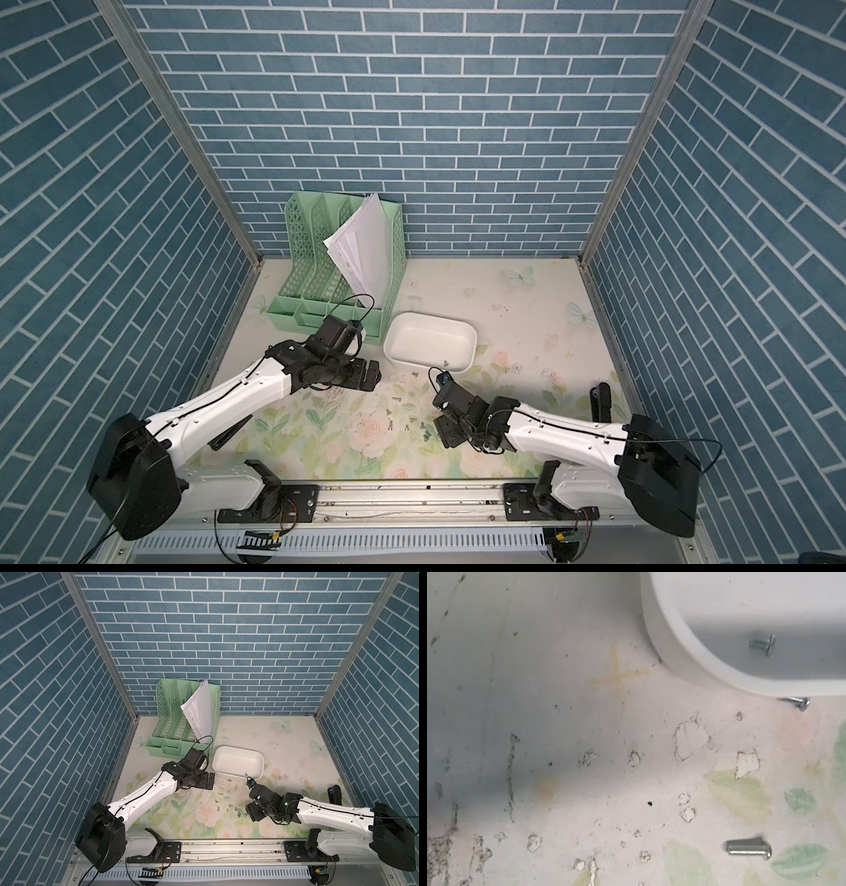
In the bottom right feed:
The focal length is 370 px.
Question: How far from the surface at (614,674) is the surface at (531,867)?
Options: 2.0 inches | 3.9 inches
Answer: 3.9 inches

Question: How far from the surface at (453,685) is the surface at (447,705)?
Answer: 0.4 inches

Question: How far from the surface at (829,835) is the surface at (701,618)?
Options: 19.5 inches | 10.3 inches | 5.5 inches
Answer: 5.5 inches

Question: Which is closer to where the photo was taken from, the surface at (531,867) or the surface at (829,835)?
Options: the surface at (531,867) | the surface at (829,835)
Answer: the surface at (531,867)

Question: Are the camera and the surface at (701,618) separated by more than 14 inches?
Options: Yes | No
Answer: No

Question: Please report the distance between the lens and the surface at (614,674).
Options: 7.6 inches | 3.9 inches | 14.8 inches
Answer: 7.6 inches

